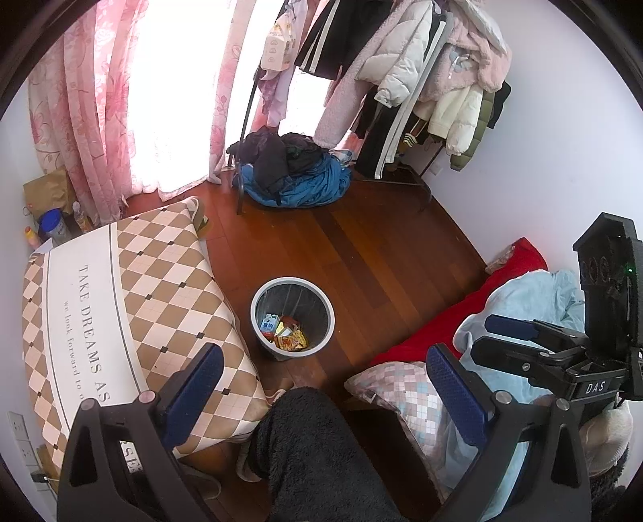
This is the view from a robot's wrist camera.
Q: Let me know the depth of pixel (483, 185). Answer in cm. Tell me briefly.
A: Somewhere near 137.9 cm.
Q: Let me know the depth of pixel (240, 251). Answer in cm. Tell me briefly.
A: Somewhere near 103.6 cm.
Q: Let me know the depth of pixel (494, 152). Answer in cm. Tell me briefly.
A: Somewhere near 121.5 cm.
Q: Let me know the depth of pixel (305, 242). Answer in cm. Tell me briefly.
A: Somewhere near 117.8 cm.
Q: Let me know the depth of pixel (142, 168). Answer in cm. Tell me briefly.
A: Somewhere near 87.4 cm.
